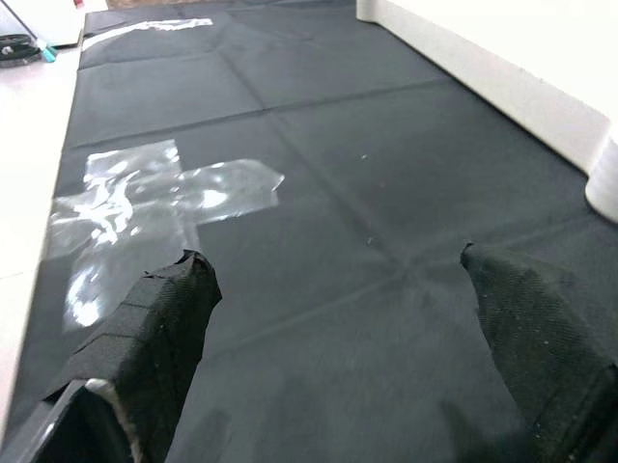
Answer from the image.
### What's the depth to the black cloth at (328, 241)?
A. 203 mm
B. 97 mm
A. 203 mm

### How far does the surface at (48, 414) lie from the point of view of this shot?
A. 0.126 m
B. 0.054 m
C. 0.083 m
B. 0.054 m

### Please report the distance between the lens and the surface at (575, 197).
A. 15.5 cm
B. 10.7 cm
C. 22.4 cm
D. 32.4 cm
C. 22.4 cm

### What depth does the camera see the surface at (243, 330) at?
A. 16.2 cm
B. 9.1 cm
A. 16.2 cm

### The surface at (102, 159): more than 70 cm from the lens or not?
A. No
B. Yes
A. No

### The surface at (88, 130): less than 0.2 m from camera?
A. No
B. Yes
A. No

